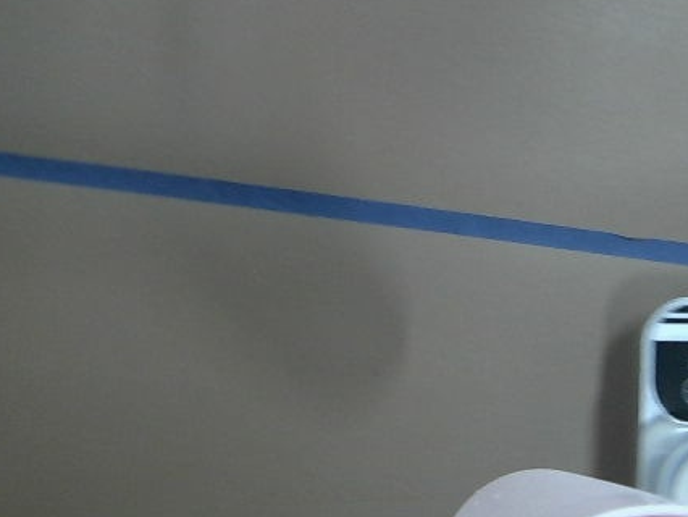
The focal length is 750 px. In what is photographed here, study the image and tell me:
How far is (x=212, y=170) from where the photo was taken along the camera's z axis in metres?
0.315

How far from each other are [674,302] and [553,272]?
0.051 metres

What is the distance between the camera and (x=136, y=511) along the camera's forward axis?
308 millimetres

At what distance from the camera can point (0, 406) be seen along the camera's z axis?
12.12 inches

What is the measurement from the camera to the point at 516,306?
317mm

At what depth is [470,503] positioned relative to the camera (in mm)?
219

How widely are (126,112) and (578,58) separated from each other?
0.635 feet

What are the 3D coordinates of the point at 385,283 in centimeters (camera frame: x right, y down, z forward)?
(1.7, 1.1, 31.6)

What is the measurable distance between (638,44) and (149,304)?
238 mm

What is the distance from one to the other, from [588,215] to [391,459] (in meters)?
0.134

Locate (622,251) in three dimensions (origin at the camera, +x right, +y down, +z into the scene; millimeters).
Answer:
(121, -3, 320)

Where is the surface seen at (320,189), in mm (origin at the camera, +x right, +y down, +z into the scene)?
(-10, -29, 317)

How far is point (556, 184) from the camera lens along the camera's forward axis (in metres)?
0.321

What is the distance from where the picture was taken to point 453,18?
0.322m

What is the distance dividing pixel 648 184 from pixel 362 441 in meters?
0.167

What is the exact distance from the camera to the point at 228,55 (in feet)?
1.043

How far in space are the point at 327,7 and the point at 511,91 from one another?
86 millimetres

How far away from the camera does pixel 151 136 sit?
12.40 inches
